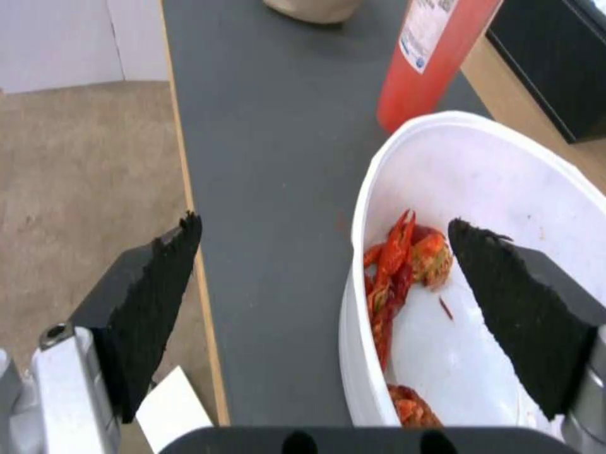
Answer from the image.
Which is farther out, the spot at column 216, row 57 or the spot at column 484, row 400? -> the spot at column 216, row 57
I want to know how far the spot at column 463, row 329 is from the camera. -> 25.8 cm
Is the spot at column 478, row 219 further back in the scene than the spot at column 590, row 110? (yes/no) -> no
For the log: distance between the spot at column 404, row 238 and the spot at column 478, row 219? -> 7.2 cm
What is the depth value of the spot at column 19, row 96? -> 113.5 cm
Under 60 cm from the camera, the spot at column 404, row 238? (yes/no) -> yes
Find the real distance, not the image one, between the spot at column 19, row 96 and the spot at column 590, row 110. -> 163.6 cm
